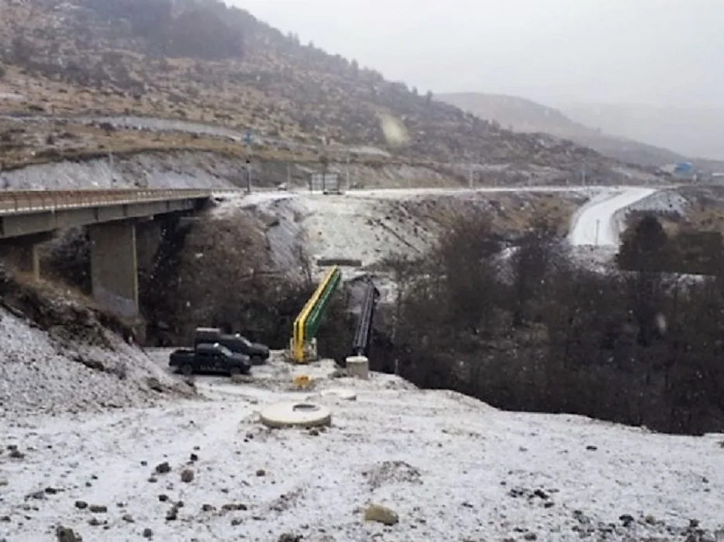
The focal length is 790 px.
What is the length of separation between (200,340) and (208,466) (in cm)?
1924

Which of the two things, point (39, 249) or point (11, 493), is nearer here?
point (11, 493)

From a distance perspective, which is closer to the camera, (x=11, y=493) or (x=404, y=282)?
(x=11, y=493)

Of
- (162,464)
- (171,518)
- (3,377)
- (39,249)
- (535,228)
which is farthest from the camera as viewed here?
(535,228)

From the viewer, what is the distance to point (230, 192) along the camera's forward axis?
61.2 meters

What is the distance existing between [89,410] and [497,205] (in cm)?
6776

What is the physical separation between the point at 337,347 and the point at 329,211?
76.0ft

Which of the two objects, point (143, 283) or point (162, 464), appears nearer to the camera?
point (162, 464)

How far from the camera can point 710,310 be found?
42.5 meters

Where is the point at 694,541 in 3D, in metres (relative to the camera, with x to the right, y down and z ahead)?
(4.28, 3.50, 10.42)

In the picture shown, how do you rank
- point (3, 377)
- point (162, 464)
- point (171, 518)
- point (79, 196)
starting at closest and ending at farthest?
point (171, 518) < point (162, 464) < point (3, 377) < point (79, 196)

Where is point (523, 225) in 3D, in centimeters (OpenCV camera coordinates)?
(1556, -445, 7723)

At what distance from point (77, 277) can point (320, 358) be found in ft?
56.0

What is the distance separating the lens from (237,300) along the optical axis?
43.5 metres

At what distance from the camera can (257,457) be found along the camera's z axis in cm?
1280

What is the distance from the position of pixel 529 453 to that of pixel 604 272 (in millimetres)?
39217

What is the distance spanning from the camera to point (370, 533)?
32.0 ft

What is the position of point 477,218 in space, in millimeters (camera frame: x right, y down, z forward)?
(10226, -4641, 70801)

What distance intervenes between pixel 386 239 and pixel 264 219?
9729 mm

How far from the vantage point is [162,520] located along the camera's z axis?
9459 millimetres

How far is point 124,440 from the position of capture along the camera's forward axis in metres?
12.9

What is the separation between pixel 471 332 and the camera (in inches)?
1748

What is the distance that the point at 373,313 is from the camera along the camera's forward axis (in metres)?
43.3
